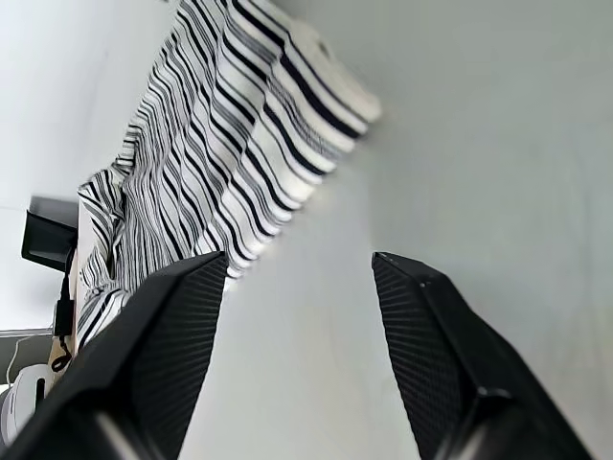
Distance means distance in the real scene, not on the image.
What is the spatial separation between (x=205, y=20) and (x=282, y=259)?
0.207 m

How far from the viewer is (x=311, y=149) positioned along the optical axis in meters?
0.127

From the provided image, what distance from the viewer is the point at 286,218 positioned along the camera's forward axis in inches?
5.77

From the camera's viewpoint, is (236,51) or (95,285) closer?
(236,51)

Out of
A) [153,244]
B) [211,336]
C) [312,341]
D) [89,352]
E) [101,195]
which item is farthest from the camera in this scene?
[101,195]

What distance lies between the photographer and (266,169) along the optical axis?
142 millimetres

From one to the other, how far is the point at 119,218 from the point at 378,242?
0.379 meters

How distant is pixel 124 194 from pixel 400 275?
0.395 m

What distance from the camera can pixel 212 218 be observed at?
0.619ft

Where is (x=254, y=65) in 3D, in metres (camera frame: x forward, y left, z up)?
(0.161, 0.030, 0.100)

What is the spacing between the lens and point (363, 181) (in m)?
0.115

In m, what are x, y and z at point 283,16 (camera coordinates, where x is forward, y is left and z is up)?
(0.146, 0.013, 0.115)

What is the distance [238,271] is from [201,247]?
43 mm

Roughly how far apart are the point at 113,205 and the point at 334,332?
382 mm

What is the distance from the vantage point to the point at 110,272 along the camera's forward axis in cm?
37.1

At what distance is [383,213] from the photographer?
0.108 meters

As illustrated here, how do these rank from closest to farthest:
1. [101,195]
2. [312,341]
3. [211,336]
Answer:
[211,336] → [312,341] → [101,195]

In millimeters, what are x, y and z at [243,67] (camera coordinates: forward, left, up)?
(166, 37, 102)

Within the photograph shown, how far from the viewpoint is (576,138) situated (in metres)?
0.075

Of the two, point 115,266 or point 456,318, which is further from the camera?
point 115,266

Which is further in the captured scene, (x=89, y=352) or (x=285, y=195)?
(x=285, y=195)

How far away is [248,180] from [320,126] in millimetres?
50

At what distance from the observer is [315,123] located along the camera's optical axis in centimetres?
12.1
